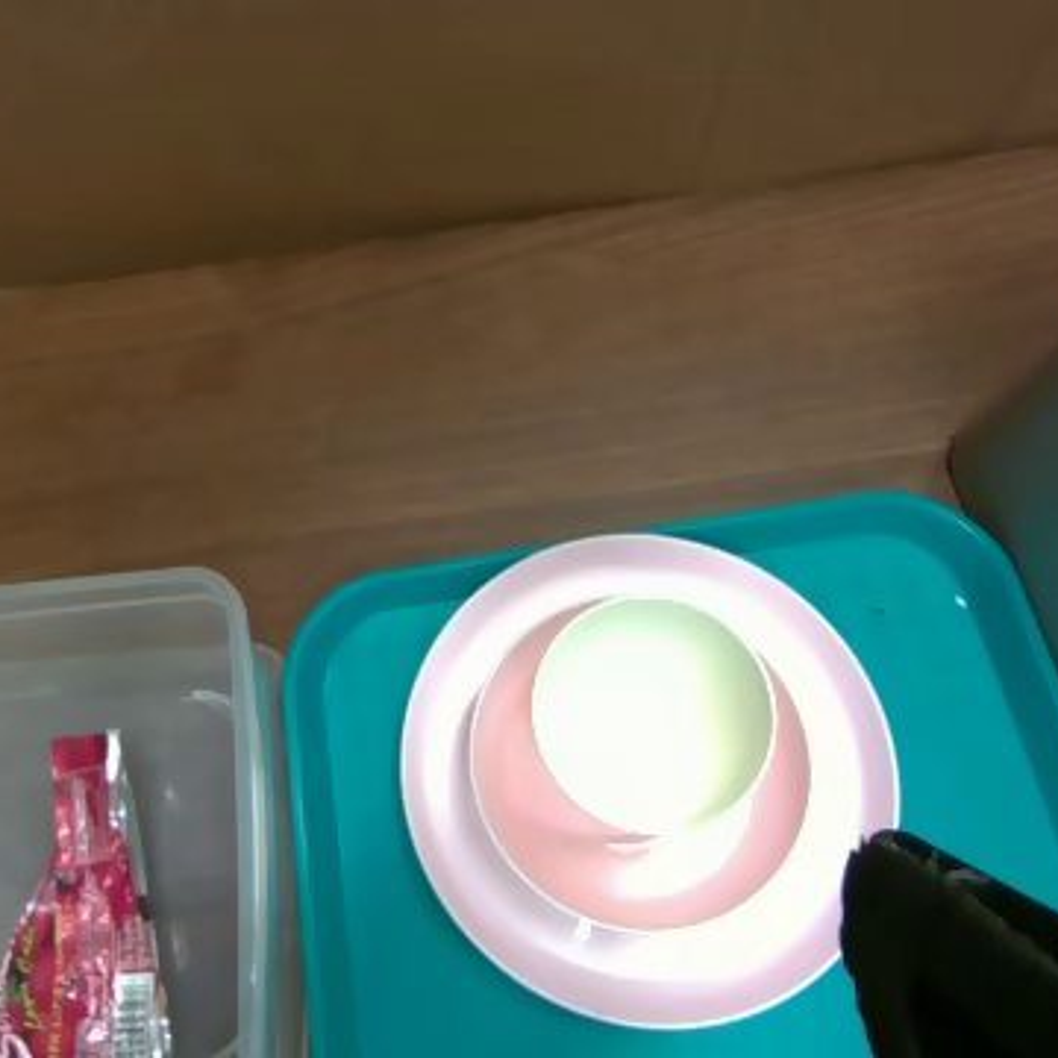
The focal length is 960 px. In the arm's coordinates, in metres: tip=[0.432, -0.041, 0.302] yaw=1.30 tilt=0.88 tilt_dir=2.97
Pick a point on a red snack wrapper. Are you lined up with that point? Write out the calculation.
Red snack wrapper: at (80, 1003)
Going straight down, the gripper lands at: (476, 931)
Error right in the image ≈ -0.149 m
Error up in the image ≈ -0.027 m
Image right, in the arm's axes = (cos(yaw), sin(yaw)) = (cos(1.30), sin(1.30)) = (0.267, 0.964)
Image up, in the arm's axes = (-sin(yaw), cos(yaw)) = (-0.964, 0.267)
Move = error right × image right + error up × image up = -0.149 × (0.267, 0.964) + (-0.027) × (-0.964, 0.267) = (-0.014, -0.151) m
New position = tip + move = (0.432, -0.041) + (-0.014, -0.151) = (0.418, -0.192) m
Distance to move = √((-0.014)² + (-0.151)²) = 0.152 m
Lined up (within 0.02 m)? 0.152 ≥ 0.02, so no
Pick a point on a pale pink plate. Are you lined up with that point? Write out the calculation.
Pale pink plate: at (680, 980)
Going straight down, the gripper lands at: (476, 931)
Error right in the image ≈ 0.073 m
Error up in the image ≈ -0.016 m
Image right, in the arm's axes = (cos(yaw), sin(yaw)) = (cos(1.30), sin(1.30)) = (0.267, 0.964)
Image up, in the arm's axes = (-sin(yaw), cos(yaw)) = (-0.964, 0.267)
Move = error right × image right + error up × image up = 0.073 × (0.267, 0.964) + (-0.016) × (-0.964, 0.267) = (0.035, 0.066) m
New position = tip + move = (0.432, -0.041) + (0.035, 0.066) = (0.467, 0.025) m
Distance to move = √(0.035² + 0.066²) = 0.075 m
Lined up (within 0.02 m)? 0.075 ≥ 0.02, so no
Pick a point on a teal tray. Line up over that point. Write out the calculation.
Teal tray: at (897, 568)
Going straight down, the gripper lands at: (476, 931)
Error right in the image ≈ 0.181 m
Error up in the image ≈ 0.143 m
Image right, in the arm's axes = (cos(yaw), sin(yaw)) = (cos(1.30), sin(1.30)) = (0.267, 0.964)
Image up, in the arm's axes = (-sin(yaw), cos(yaw)) = (-0.964, 0.267)
Move = error right × image right + error up × image up = 0.181 × (0.267, 0.964) + 0.143 × (-0.964, 0.267) = (-0.090, 0.213) m
New position = tip + move = (0.432, -0.041) + (-0.090, 0.213) = (0.342, 0.172) m
Distance to move = √((-0.090)² + 0.213²) = 0.231 m
Lined up before the move (within 0.02 m)? 0.231 ≥ 0.02, so no
